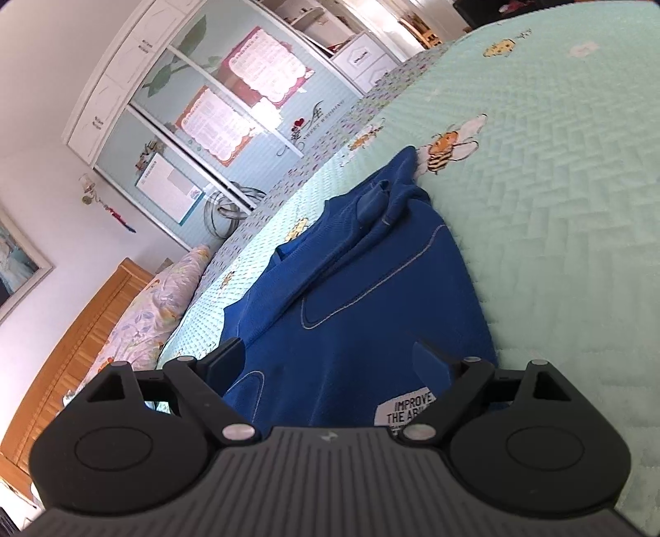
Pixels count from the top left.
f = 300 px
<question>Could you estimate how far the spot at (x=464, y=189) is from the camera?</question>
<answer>10.4 in</answer>
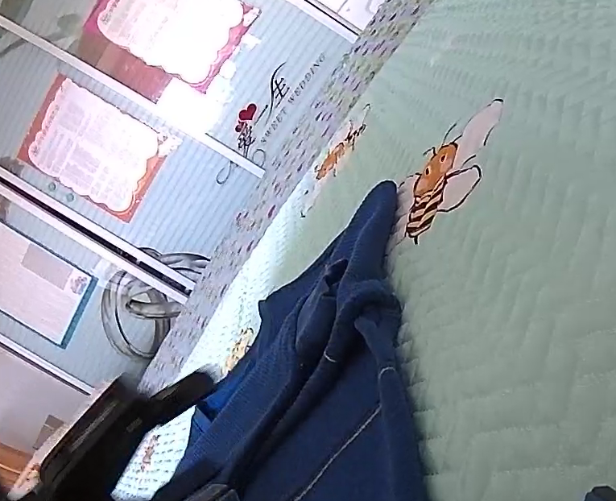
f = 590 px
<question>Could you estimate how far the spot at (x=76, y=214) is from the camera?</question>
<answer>101.9 in</answer>
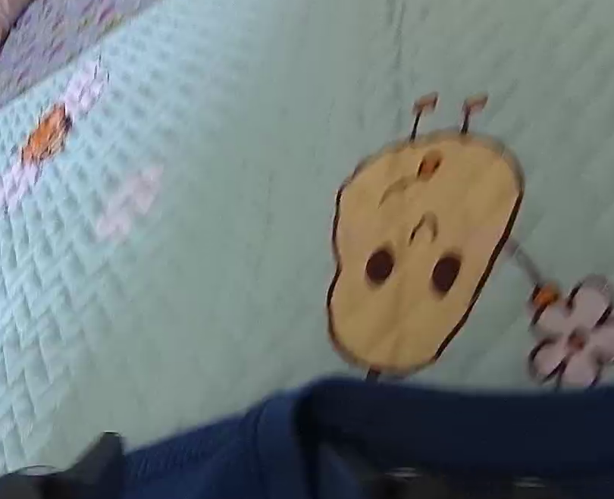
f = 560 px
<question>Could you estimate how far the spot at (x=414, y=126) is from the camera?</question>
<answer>9.3 in</answer>
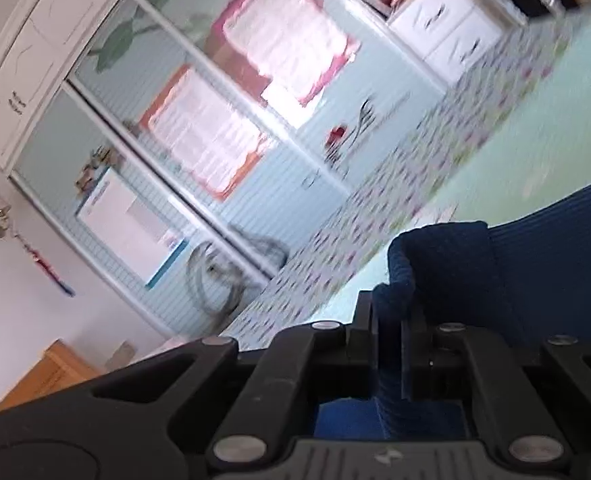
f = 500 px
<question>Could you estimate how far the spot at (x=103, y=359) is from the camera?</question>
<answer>95.2 in</answer>
